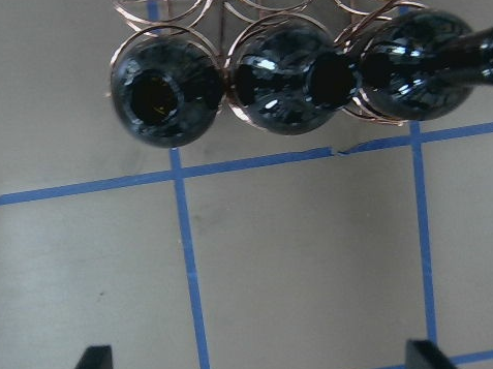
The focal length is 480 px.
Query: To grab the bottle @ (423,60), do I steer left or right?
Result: Should be right.
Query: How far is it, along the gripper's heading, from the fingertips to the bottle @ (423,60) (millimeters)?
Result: Around 137 mm to go.
